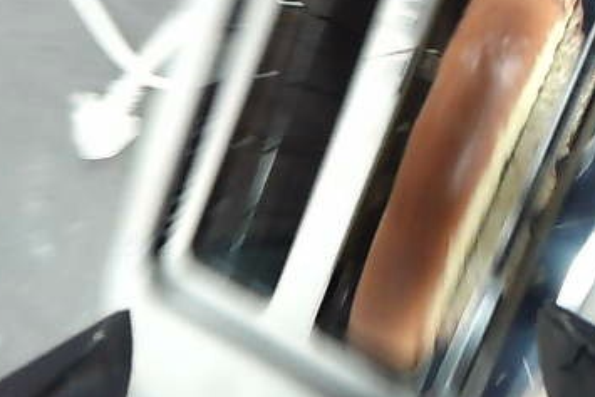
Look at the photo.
To center the bread at (512, 54) on the tool axis, the gripper moves 4.2 cm right and 3.6 cm up.
Along the tool axis, the bread at (512, 54) sits beyond the tool tip by 6.5 cm.
